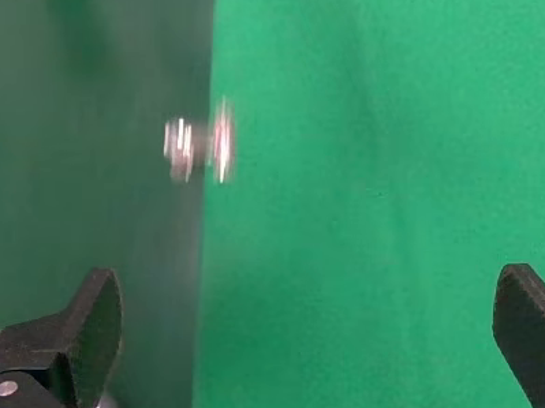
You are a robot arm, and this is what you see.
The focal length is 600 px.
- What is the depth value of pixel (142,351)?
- It's about 47.8 centimeters away.
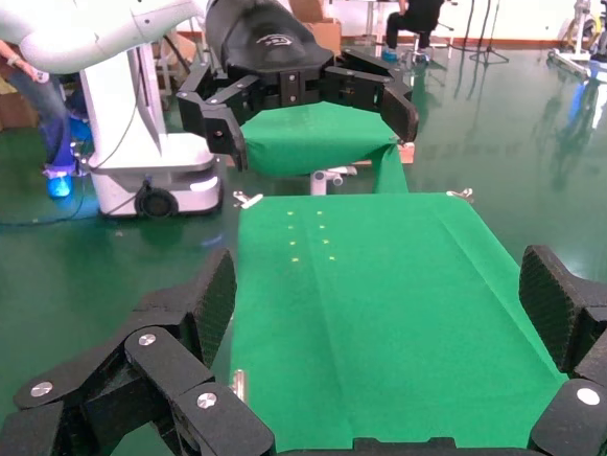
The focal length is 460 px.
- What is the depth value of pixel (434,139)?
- It's about 278.8 centimeters away.
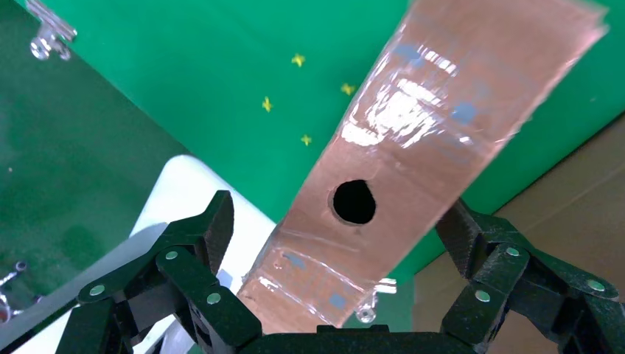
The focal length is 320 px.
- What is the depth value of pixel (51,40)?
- It's about 40.7 centimeters away.
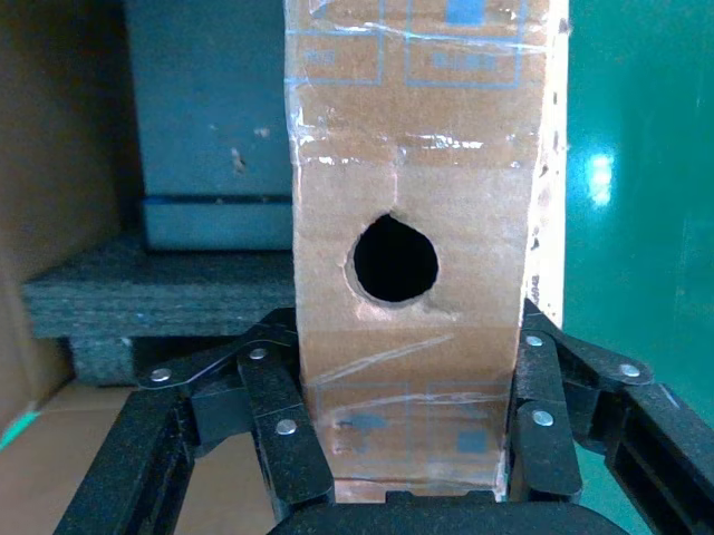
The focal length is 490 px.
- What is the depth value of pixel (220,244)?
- It's about 39.7 centimeters away.
